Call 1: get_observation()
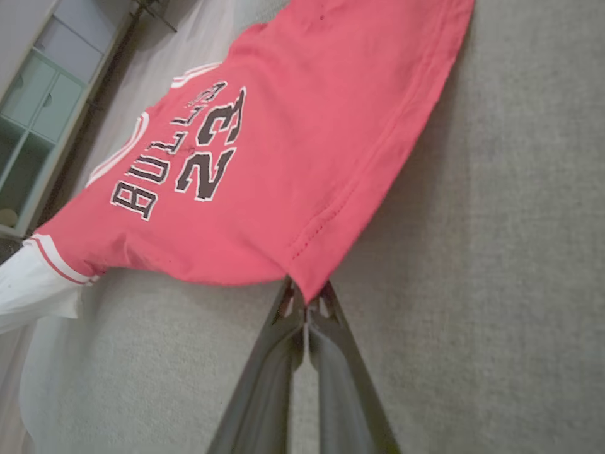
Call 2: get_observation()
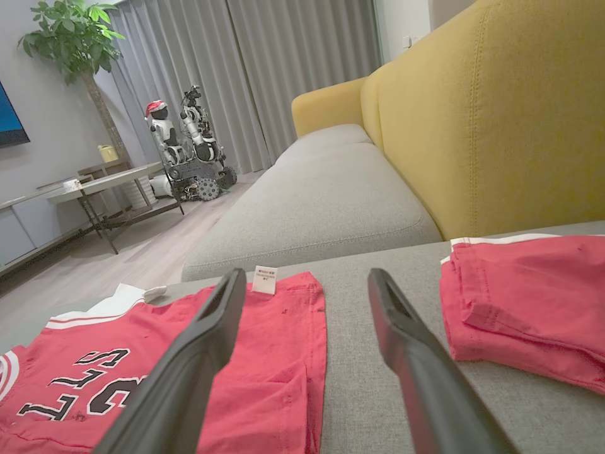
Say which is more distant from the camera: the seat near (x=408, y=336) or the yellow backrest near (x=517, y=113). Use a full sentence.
Of the seat near (x=408, y=336) and the yellow backrest near (x=517, y=113), the more remote from the camera is the yellow backrest.
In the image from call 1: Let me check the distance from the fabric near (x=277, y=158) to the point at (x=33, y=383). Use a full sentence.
Taking depth into account, the fabric near (x=277, y=158) and the point at (x=33, y=383) are 443mm apart.
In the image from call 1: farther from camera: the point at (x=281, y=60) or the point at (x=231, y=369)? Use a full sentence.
Of the pair the point at (x=281, y=60) and the point at (x=231, y=369), the one farther out is the point at (x=281, y=60).
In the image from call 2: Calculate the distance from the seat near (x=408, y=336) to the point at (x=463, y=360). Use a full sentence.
Taking depth into account, the seat near (x=408, y=336) and the point at (x=463, y=360) are 182mm apart.
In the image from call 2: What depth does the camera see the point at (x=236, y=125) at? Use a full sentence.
The distance between the lens and the point at (x=236, y=125) is 3690mm.
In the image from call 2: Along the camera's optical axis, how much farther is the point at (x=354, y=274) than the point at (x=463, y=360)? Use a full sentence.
The additional distance from the camera to the point at (x=354, y=274), beyond the point at (x=463, y=360), is 160mm.
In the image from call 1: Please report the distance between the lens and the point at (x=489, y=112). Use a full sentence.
The distance between the camera and the point at (x=489, y=112) comes out to 147mm.
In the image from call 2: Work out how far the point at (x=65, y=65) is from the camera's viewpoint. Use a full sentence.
The estimated depth of the point at (x=65, y=65) from the camera is 2808mm.
